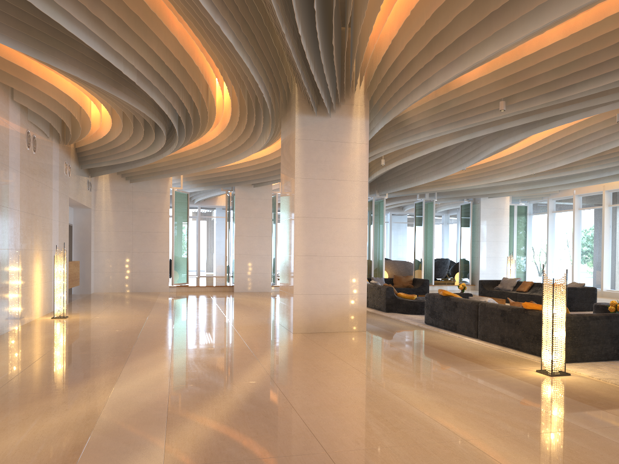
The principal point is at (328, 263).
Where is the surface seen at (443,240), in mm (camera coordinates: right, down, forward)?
(6101, -1199, 28214)

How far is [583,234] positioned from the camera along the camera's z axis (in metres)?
18.8

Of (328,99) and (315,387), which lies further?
(328,99)

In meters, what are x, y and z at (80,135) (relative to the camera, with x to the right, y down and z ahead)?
(-5.86, -3.03, 12.67)

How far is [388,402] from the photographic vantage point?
4.64m

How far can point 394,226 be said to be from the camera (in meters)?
27.6

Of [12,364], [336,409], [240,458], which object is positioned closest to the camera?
[240,458]

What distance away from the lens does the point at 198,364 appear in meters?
6.11

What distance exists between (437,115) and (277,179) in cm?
800

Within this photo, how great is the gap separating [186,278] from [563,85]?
1416 centimetres

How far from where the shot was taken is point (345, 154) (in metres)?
8.81

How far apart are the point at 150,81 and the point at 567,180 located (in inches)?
510

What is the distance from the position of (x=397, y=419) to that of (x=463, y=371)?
1994mm

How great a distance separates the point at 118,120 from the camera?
461 inches

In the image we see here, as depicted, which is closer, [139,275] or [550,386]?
[550,386]

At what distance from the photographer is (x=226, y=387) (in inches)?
200

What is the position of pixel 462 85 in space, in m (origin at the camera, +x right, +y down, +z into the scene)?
(2.07, -2.75, 8.29)

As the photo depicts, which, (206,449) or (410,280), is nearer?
(206,449)

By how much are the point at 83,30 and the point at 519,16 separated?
4.46 meters

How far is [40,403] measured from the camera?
447cm

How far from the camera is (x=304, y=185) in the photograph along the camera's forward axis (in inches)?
340

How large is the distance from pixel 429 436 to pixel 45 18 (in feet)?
19.6

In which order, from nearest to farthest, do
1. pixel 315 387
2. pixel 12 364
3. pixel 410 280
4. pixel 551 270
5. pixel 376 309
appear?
1. pixel 315 387
2. pixel 12 364
3. pixel 376 309
4. pixel 410 280
5. pixel 551 270
